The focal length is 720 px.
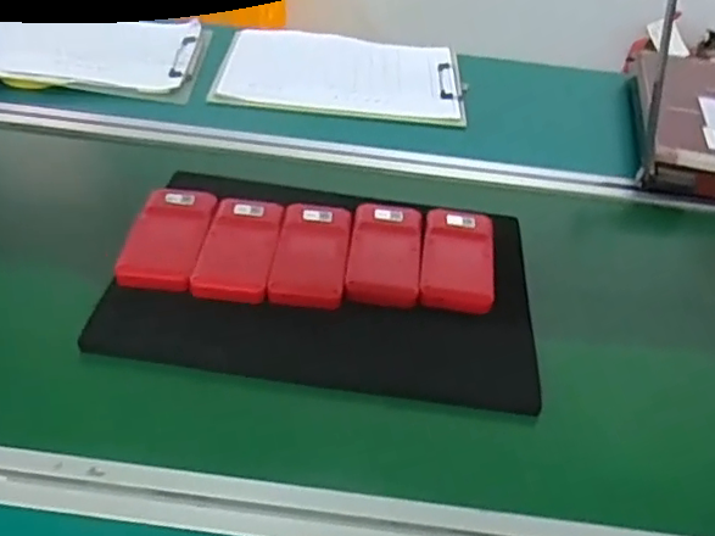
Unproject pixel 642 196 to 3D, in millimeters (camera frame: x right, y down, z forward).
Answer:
(297, -74, 756)

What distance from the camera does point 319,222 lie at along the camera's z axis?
0.64 meters

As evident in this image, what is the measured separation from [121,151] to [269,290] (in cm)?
30.1

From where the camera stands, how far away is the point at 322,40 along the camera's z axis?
979 mm

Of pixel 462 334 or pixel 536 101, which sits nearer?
pixel 462 334

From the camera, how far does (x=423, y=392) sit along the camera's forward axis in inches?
26.21

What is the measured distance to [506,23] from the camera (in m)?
2.05

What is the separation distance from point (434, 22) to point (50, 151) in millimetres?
1545

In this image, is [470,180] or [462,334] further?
[470,180]

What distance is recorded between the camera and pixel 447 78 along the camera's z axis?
91.5cm

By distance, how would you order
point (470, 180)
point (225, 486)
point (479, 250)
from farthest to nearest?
point (470, 180), point (479, 250), point (225, 486)

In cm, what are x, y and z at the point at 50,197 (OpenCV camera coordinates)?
(-33.3, -7.6, 78.7)

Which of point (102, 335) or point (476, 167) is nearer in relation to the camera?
point (102, 335)

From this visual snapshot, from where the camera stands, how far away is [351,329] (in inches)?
25.62

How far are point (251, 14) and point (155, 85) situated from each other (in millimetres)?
857

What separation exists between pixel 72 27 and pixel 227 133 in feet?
0.90

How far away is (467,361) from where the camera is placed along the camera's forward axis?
26.16 inches

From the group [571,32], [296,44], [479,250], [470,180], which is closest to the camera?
[479,250]

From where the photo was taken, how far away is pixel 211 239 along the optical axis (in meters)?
0.61

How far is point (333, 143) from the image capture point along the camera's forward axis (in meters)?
0.83

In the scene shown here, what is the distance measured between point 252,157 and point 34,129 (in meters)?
0.23

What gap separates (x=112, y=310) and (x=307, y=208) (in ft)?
0.63

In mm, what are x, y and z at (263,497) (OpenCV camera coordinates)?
(-61, 150, 474)
